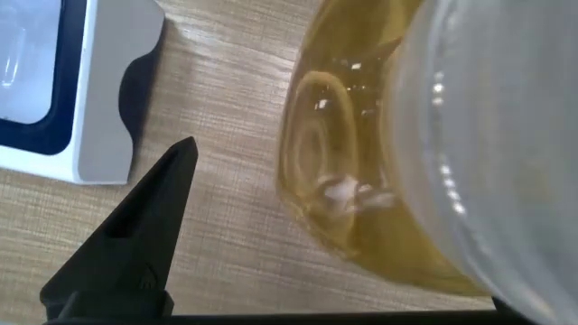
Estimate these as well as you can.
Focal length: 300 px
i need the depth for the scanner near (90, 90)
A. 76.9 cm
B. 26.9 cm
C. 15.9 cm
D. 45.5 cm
C
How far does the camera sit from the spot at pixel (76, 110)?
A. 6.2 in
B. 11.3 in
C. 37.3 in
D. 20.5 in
A
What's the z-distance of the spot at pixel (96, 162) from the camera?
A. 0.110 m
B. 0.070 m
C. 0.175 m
C
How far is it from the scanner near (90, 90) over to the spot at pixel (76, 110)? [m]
0.013 m
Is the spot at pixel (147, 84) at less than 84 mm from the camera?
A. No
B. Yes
A
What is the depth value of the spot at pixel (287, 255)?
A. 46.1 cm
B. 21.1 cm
B
